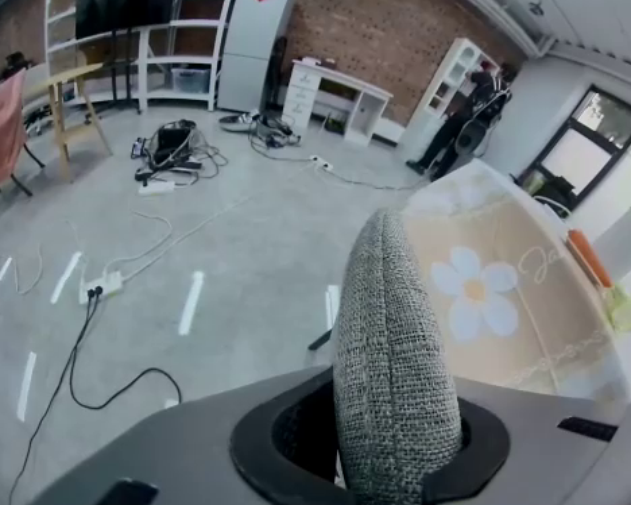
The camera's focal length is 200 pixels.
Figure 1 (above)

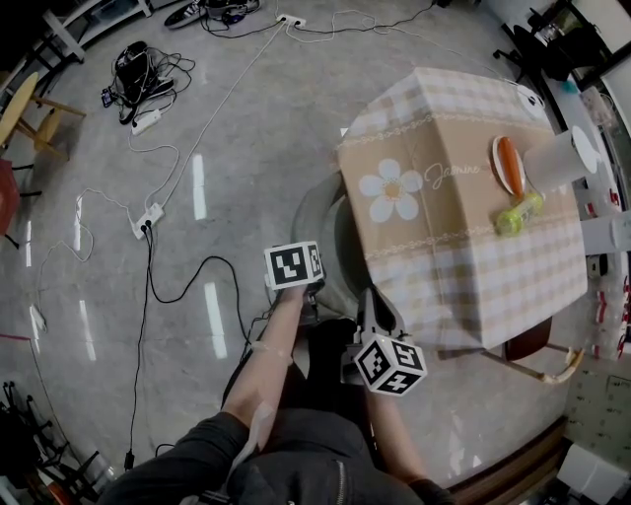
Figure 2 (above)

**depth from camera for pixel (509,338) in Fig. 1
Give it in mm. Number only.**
230

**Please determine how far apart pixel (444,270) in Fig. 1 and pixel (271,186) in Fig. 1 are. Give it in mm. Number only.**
1334

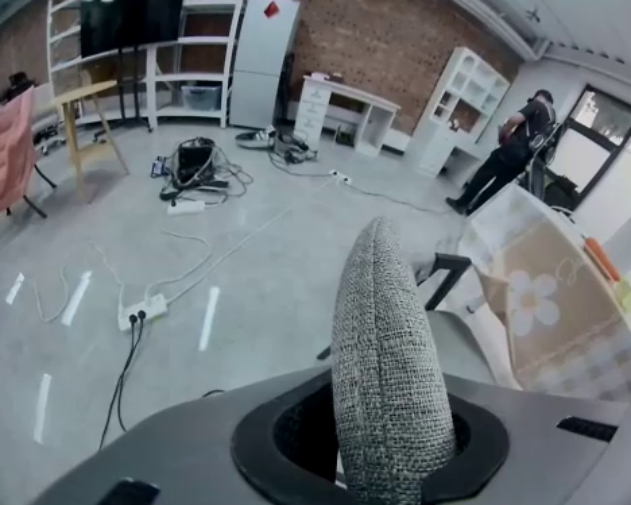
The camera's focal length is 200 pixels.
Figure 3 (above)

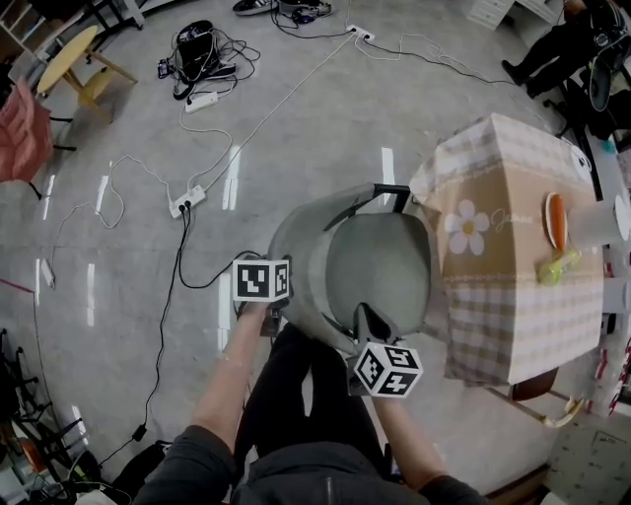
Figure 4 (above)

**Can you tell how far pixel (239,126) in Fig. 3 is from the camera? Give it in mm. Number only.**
2373

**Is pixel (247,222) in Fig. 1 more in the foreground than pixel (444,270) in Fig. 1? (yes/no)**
no

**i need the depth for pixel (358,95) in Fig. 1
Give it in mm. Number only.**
2251

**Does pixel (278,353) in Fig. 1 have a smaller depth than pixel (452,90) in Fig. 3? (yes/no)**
yes

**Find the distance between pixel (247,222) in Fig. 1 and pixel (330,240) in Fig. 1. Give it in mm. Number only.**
486

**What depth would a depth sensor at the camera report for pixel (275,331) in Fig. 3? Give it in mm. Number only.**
827

